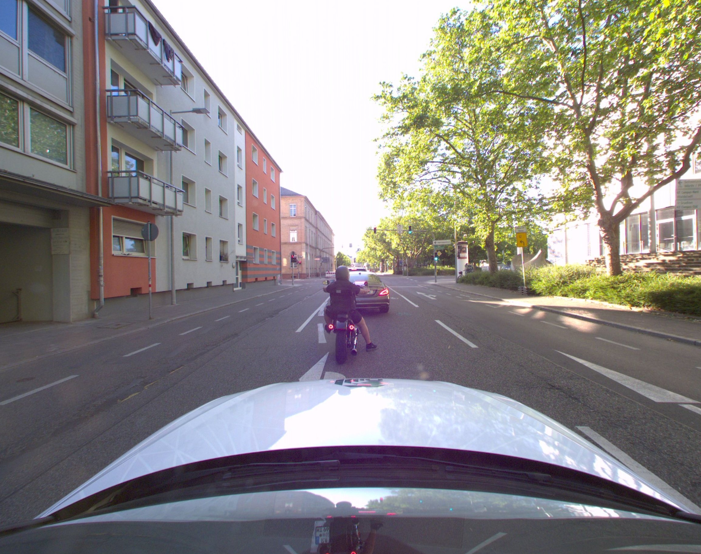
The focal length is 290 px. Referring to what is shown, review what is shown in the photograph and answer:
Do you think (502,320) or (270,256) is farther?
(270,256)

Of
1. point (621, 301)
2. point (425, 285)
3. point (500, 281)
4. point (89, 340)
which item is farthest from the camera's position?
point (425, 285)

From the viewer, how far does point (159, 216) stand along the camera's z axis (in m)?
12.6

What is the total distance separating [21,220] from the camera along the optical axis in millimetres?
8176

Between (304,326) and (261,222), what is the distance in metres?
19.8

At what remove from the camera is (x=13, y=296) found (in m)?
9.27

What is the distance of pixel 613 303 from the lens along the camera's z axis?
10052 millimetres

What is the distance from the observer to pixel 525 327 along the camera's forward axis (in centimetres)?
737

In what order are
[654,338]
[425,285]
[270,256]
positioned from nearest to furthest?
[654,338] < [425,285] < [270,256]

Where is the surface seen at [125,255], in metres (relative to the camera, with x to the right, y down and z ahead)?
(-8.21, -0.77, 10.81)

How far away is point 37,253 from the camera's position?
9.19 meters

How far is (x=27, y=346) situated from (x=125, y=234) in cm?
583

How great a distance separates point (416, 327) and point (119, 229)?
11.2m

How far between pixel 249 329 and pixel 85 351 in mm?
3333

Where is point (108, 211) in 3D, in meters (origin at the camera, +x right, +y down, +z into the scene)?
(-8.24, -2.22, 10.07)

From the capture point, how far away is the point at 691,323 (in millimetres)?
7130

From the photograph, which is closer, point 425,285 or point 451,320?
point 451,320

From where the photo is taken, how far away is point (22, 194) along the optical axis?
7.67 metres

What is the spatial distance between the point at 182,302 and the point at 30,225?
6.46m

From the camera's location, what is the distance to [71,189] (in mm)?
8000

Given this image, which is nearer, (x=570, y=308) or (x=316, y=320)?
(x=316, y=320)

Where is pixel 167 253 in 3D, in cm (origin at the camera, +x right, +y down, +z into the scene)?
(-811, -103, 1316)

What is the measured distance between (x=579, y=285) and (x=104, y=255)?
1750 cm
